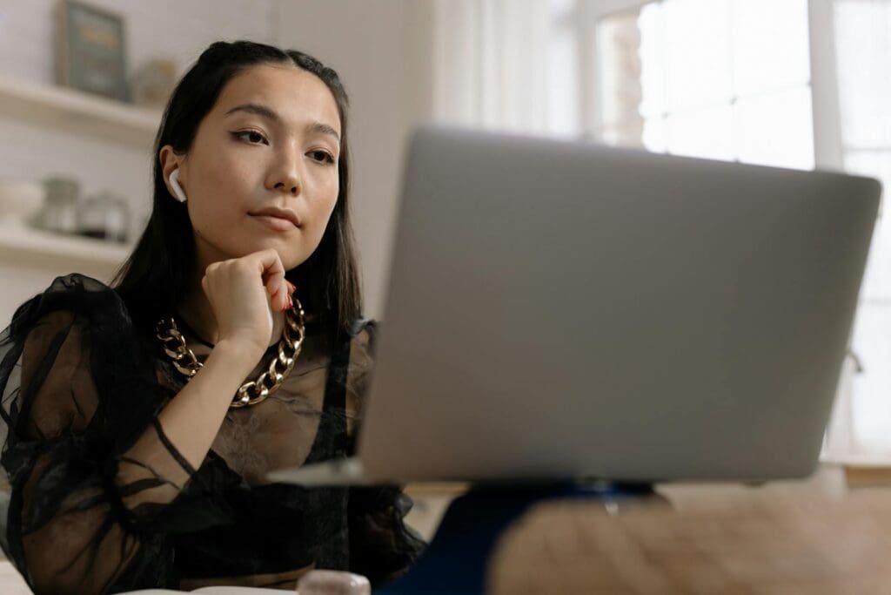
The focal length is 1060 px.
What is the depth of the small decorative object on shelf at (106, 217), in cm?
339.1
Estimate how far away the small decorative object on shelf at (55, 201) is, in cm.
327.9
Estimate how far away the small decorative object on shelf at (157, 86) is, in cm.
361.1
